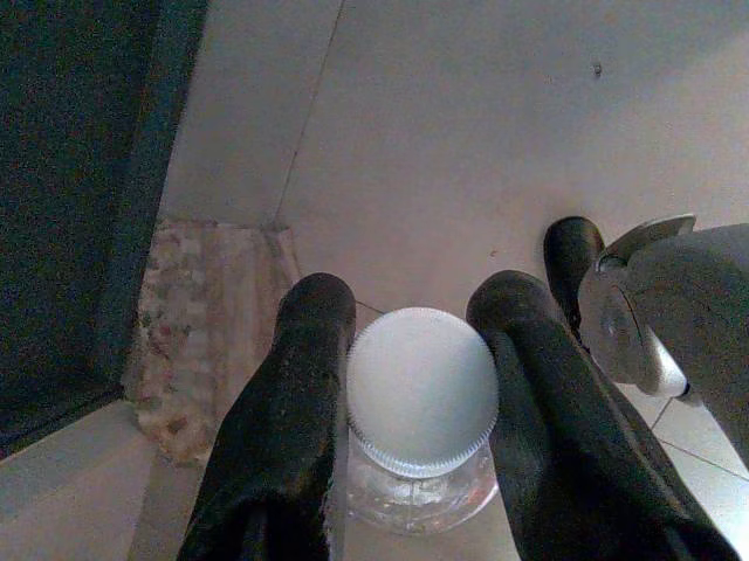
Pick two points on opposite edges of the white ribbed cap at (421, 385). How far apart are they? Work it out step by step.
Actual size: about 2.8 cm
Endpoints: (418, 307), (426, 477)
Size in the image = sqrt((426 - 418)^2 + (477 - 307)^2) = 170 px
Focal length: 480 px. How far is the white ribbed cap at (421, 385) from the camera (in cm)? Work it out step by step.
Depth = focal length * actual size / size in the image = 480 * 2.8 / 170 = 7.9 cm
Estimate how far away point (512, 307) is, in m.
0.09
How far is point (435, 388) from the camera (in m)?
0.08
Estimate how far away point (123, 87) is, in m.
0.56
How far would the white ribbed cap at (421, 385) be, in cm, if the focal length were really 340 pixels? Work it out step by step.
Depth = focal length * actual size / size in the image = 340 * 2.8 / 170 = 5.6 cm
